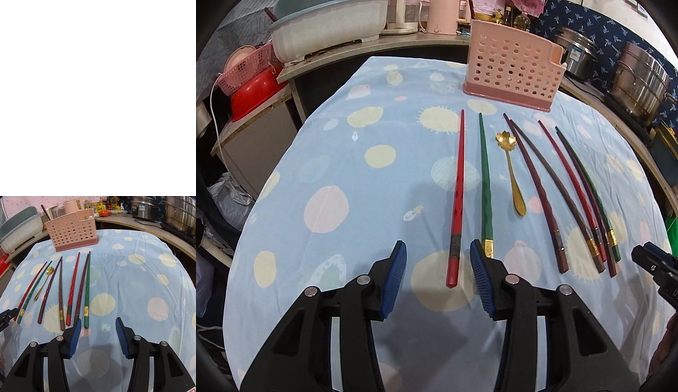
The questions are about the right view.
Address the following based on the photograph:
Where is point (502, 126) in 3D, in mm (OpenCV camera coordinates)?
(93, -100, 241)

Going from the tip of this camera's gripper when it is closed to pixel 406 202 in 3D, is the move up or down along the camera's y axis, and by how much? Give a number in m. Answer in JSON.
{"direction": "up", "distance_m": 0.029}

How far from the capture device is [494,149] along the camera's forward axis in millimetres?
209

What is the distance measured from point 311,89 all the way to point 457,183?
0.540m

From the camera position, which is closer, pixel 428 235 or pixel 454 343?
pixel 454 343

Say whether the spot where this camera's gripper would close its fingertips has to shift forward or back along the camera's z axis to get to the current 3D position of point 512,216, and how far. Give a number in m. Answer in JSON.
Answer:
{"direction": "forward", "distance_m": 0.026}

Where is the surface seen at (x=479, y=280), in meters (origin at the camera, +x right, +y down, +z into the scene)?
(0.024, 0.049, 0.097)

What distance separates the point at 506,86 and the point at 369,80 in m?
0.267

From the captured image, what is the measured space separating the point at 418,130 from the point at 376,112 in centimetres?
7.8

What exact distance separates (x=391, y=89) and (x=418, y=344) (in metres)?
0.353

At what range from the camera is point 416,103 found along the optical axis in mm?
258

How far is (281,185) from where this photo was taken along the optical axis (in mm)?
153

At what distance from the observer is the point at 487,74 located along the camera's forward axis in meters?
0.267

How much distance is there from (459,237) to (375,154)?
12.2 centimetres

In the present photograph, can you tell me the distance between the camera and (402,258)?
111 mm

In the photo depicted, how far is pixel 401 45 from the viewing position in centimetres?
40.4

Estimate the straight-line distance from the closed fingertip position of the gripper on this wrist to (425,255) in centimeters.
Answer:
1.2

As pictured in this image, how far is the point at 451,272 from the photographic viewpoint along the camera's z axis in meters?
0.122

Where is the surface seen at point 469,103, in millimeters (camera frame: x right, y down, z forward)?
(53, -150, 273)

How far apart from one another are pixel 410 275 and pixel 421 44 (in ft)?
2.004

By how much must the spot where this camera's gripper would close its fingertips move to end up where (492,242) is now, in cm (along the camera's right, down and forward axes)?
(4.2, 0.1, 0.5)

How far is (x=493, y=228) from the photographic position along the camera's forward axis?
5.86 inches

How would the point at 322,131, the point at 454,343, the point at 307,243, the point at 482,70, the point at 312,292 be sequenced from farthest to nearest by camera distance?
the point at 482,70, the point at 322,131, the point at 307,243, the point at 454,343, the point at 312,292

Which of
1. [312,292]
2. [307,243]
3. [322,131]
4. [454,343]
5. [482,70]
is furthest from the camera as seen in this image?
[482,70]

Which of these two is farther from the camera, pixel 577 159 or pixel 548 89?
pixel 548 89

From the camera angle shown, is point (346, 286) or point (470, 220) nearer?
point (346, 286)

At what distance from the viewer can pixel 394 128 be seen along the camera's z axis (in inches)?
8.52
